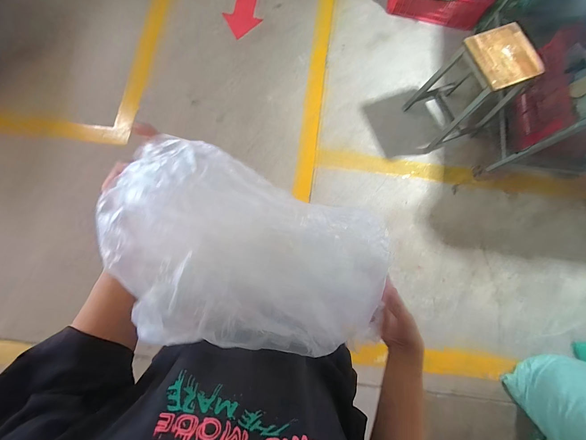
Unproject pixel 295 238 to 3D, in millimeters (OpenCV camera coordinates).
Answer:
(3, 20, 279)

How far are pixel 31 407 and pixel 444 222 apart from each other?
166.6 centimetres

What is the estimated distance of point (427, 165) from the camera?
1571 mm

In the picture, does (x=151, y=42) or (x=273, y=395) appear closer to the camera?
(x=273, y=395)

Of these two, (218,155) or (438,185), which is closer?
(218,155)

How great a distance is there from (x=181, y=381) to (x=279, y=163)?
137.6 centimetres

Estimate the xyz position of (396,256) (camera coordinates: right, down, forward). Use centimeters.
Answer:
(58.7, 20.6, 145.6)

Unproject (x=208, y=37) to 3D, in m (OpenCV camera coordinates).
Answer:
(-0.572, -1.240, 1.749)

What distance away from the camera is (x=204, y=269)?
245mm

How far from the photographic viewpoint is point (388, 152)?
5.259 ft

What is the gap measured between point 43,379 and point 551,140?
167.3 centimetres

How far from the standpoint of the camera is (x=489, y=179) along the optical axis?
1.445 metres

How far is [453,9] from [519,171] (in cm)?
111.0

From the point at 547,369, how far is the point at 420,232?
2.760ft

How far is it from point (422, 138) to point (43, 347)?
1795 mm

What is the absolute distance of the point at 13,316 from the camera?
4.634 ft

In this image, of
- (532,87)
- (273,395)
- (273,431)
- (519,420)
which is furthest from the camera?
(532,87)

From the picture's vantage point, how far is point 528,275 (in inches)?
53.37

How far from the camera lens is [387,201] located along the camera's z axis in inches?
58.81

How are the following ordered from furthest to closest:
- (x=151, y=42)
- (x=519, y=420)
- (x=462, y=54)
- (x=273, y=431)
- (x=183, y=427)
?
(x=151, y=42) > (x=519, y=420) > (x=462, y=54) > (x=273, y=431) > (x=183, y=427)

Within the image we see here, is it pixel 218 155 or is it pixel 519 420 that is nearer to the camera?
pixel 218 155

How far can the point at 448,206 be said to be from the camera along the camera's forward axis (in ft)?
4.884

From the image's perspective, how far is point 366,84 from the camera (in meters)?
1.669
